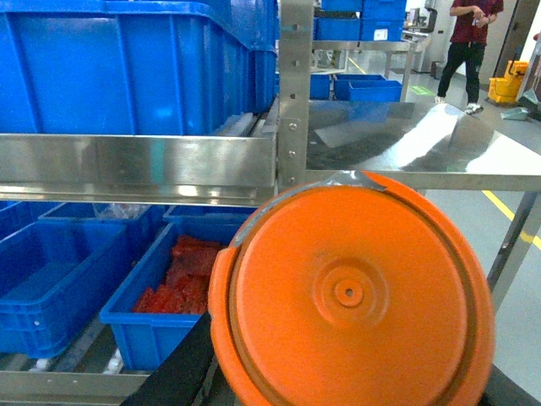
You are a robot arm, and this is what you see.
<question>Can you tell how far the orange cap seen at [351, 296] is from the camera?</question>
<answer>approximately 0.065 m</answer>
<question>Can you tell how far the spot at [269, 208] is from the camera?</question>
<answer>approximately 0.071 m</answer>
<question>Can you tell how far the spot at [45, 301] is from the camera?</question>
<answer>approximately 0.747 m</answer>
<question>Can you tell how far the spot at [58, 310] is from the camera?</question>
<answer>approximately 0.800 m</answer>
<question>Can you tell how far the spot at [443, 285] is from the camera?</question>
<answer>approximately 0.064 m</answer>
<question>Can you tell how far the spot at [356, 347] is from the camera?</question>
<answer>approximately 0.064 m</answer>
